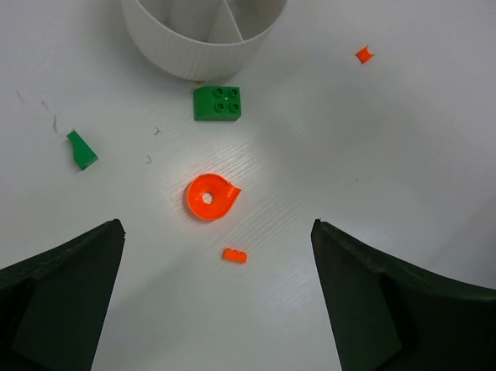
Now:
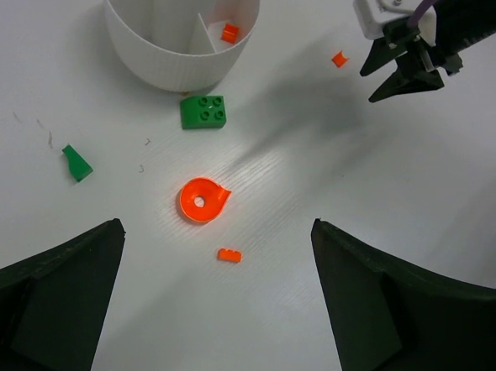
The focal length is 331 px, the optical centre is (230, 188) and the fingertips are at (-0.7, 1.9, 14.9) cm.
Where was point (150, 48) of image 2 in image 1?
[167, 33]
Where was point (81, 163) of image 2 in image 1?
[86, 150]
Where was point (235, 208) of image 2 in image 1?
[244, 207]
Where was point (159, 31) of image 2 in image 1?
[177, 16]
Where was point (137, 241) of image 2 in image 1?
[140, 234]
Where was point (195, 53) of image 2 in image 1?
[214, 41]
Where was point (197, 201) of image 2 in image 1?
[205, 198]
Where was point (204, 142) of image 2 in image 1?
[216, 135]
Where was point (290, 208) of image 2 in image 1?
[301, 210]
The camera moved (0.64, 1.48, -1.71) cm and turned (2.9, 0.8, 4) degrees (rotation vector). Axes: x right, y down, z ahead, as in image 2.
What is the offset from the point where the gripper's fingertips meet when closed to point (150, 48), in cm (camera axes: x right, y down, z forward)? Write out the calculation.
Match in image 1: (167, 33)
Lens distortion: small
With the camera's turn undone = (167, 33) rotated by (-2.9, -0.8, -4) degrees = (154, 57)
Parallax in y = 57 - 48 = 9 px, too small to triangulate
Estimated depth ≈ 28.6 cm
Right of the camera ≈ -7.1 cm
Down from the camera ≈ -12.3 cm
From the fingertips = (right, down, depth) - fingertips = (-7.1, -12.3, 28.6) - (-0.7, 1.9, 14.9) = (-6.4, -14.2, 13.7) cm
Would closing now pinch that exact spot? no
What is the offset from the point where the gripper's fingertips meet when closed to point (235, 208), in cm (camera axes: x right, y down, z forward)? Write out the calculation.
Match in image 1: (244, 207)
Lens distortion: small
With the camera's turn undone = (244, 207) rotated by (-2.9, -0.8, -4) degrees = (241, 223)
Parallax in y = 223 - 208 = 15 px
Pixels from centre = 223 - 188 = 35 px
Depth = (focal length * move down - pixels from centre * move ahead) / parallax = (331 * 1.48 - 35 * (-1.71)) / 15 = (489.88 - (-59.85)) / 15 = 549.73 / 15 = 36.6 cm
Right of the camera = (x - centre x) * depth / focal length = (235 - 230) * 36.6 / 331 = 0.6 cm
Down from the camera = (y - centre y) * depth / focal length = (208 - 188) * 36.6 / 331 = 2.2 cm
From the fingertips = (right, down, depth) - fingertips = (0.6, 2.2, 36.6) - (-0.7, 1.9, 14.9) = (1.3, 0.3, 21.7) cm
Would closing now pinch that exact spot? no
